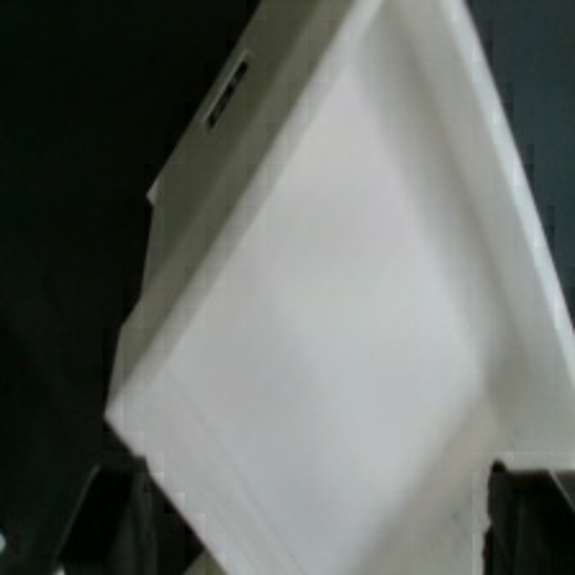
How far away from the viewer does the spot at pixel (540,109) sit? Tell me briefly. 9.5 in from the camera.
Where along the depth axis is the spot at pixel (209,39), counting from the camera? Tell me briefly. Roughly 7.6 in from the viewpoint.
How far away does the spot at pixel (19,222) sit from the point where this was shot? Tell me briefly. That's 7.5 in.
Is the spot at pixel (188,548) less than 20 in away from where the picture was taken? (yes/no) Yes
